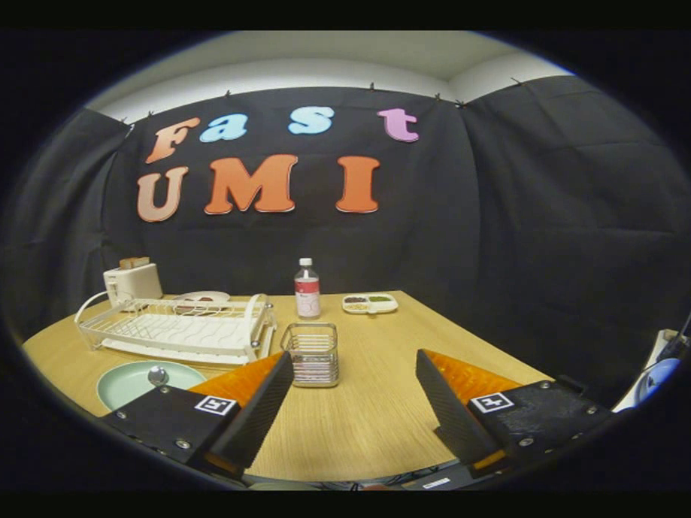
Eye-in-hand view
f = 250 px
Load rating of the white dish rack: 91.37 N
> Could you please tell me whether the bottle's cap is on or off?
The cap is on.
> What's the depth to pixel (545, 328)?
23.1 inches
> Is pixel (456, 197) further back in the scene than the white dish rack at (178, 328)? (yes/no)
yes
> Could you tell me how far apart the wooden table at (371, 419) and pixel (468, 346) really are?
10.4 inches
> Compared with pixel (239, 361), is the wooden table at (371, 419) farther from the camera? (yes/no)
no
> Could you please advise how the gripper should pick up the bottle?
Close the jaws gently around the middle of its body and lift it straight up, keeping it level.
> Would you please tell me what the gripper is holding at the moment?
Nothing; its jaws are open.
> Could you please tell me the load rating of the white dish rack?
The white dish rack has a load rating of 91.37 N.
